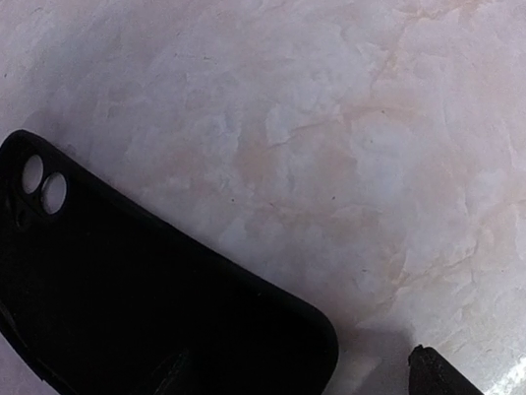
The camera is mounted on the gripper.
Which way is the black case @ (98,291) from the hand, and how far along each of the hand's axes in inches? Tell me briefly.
You'd move 2.7 in to the left, 0.6 in up and 0.6 in forward.
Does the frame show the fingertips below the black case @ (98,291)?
Yes.
